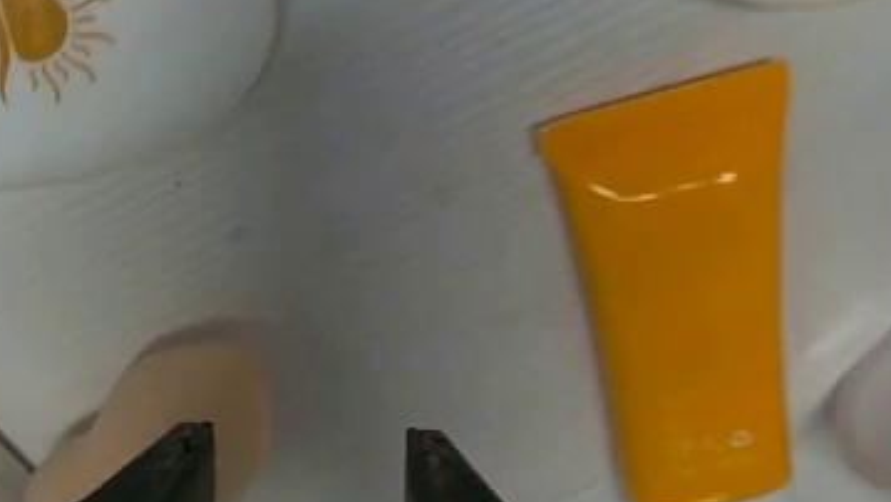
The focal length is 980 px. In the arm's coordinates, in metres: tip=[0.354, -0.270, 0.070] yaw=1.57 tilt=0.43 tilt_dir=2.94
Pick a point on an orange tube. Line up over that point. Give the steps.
Orange tube: at (666, 175)
Going straight down, the gripper lands at: (291, 299)
Offset right in the image ≈ 0.069 m
Offset up in the image ≈ 0.029 m
Image right, in the arm's axes = (cos(yaw), sin(yaw)) = (cos(1.57), sin(1.57)) = (0.001, 1.000)
Image up, in the arm's axes = (-sin(yaw), cos(yaw)) = (-1.000, 0.001)
Move = offset right × image right + offset up × image up = 0.069 × (0.001, 1.000) + 0.029 × (-1.000, 0.001) = (-0.029, 0.069) m
Target = tip + move = (0.354, -0.270) + (-0.029, 0.069) = (0.325, -0.201) m
Distance to move = √((-0.029)² + 0.069²) = 0.075 m
Lined up before moving (within 0.02 m)? 0.075 ≥ 0.02, so no
